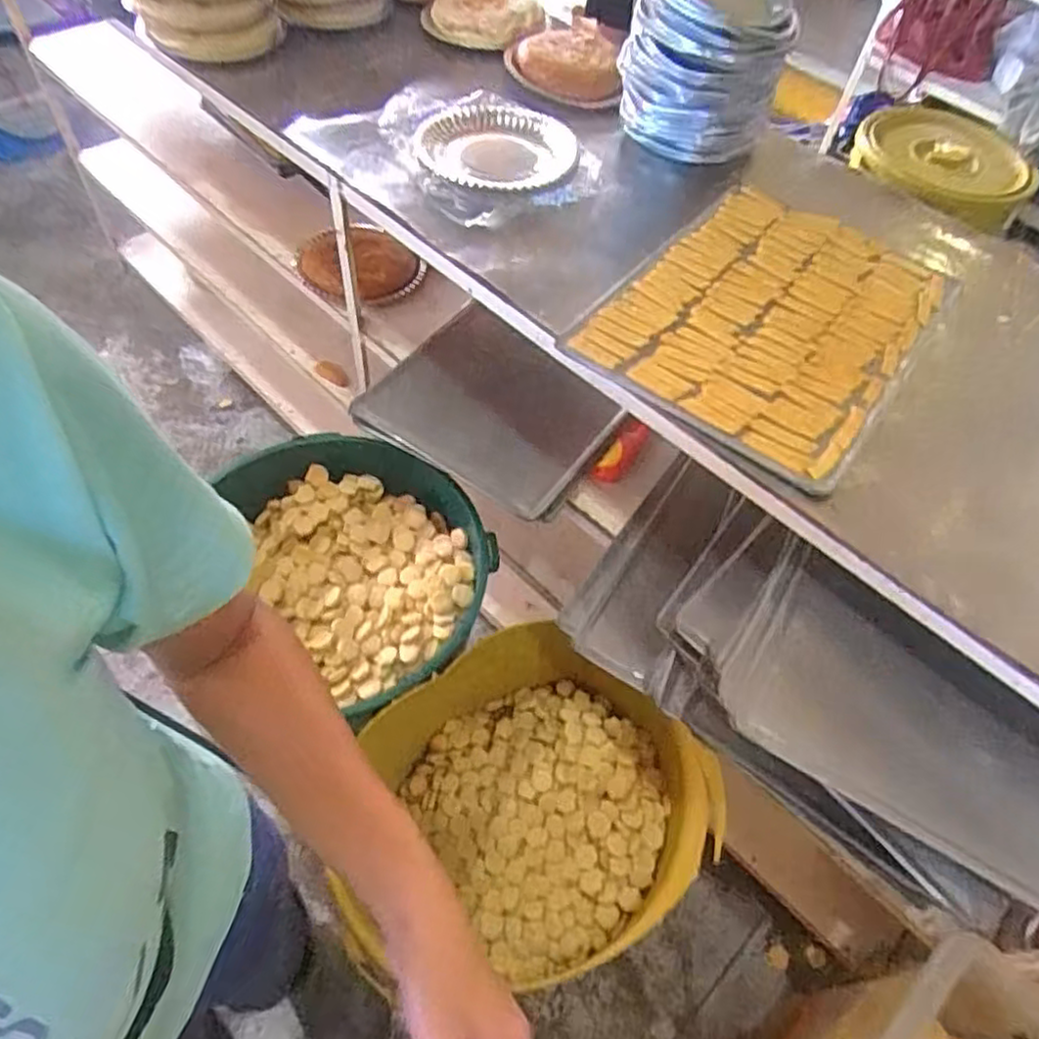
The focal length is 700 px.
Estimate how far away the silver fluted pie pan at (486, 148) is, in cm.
98.1
